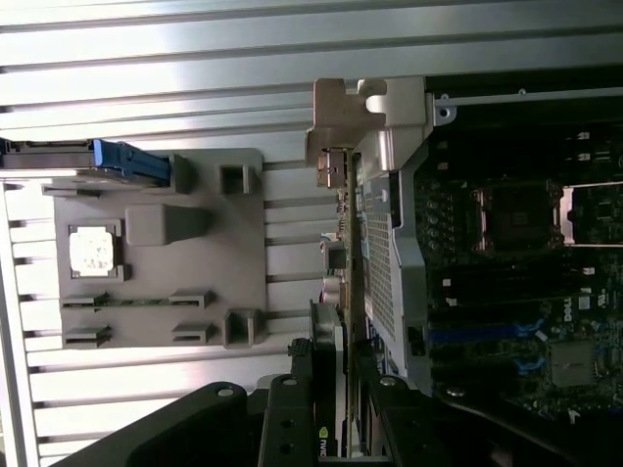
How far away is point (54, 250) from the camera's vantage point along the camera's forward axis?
408 millimetres

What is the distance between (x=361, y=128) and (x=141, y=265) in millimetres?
340

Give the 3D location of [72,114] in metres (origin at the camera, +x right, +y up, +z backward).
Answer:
(-0.252, 0.126, -0.404)

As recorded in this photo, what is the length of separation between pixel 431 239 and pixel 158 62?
0.338 m

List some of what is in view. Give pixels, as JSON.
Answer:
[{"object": "gpu", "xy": [342, 243]}]

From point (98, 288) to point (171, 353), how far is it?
0.343 feet

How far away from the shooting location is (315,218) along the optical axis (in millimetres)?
411

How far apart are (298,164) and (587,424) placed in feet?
1.367

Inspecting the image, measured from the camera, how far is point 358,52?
40.2cm

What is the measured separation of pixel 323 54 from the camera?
0.402m

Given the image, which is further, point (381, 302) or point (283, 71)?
point (283, 71)

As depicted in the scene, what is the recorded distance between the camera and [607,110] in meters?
0.333

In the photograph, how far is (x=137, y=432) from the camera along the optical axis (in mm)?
81

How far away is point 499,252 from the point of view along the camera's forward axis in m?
0.396

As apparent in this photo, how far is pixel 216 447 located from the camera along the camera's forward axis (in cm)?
9.4

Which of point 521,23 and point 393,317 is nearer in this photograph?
point 393,317

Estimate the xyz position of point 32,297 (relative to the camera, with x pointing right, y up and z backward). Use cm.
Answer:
(-30.3, -6.9, -41.3)

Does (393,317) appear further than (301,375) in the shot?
Yes
